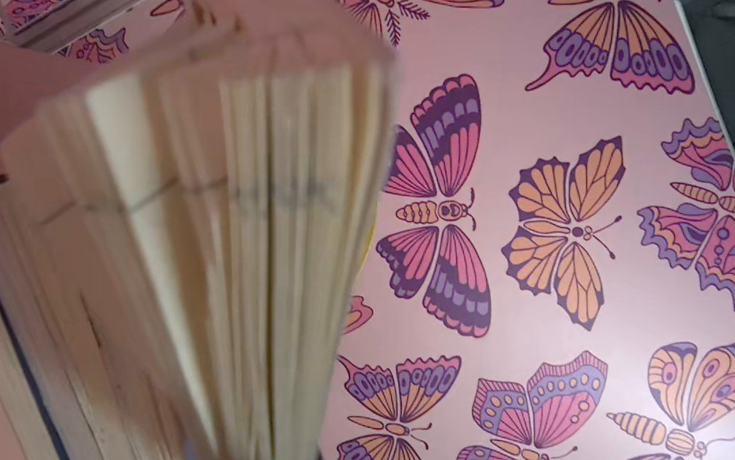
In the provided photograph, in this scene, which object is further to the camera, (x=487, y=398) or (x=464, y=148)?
(x=487, y=398)

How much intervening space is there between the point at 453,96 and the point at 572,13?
16.1 centimetres

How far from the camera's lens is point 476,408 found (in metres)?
0.73

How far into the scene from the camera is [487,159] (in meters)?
0.67

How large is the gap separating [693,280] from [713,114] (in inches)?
7.44

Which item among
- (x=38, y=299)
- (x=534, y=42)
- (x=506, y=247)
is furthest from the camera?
(x=506, y=247)

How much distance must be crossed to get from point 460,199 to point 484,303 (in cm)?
13.3

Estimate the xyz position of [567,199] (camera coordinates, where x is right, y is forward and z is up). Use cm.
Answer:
(24.0, 68.0, 3.9)

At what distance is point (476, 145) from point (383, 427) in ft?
1.25

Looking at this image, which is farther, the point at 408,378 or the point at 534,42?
the point at 408,378

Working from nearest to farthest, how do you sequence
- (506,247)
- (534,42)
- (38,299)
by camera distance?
(38,299) < (534,42) < (506,247)

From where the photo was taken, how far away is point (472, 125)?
2.152 feet

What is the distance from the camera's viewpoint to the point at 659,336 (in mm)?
718

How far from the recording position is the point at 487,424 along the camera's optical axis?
734 mm

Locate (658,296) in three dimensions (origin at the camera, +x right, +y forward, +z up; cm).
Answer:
(34.9, 70.9, -7.3)

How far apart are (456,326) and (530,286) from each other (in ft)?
0.35

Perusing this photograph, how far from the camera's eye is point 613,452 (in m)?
0.75

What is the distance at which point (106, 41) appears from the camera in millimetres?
607

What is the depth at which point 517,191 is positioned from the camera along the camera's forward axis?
26.60 inches

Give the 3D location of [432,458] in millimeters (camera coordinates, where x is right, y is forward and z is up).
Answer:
(80, 742, -291)

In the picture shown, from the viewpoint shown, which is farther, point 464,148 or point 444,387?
point 444,387

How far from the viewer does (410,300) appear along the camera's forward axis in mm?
698

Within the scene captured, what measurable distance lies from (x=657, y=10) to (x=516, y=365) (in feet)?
1.44
